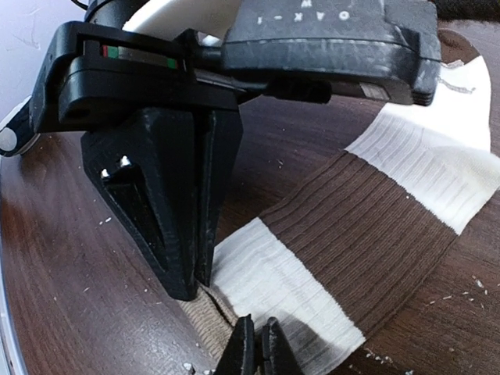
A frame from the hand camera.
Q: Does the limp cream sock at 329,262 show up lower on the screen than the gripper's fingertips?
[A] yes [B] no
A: B
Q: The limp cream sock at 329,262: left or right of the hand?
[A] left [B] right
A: B
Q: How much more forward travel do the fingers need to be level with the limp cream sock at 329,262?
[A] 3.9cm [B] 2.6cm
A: B
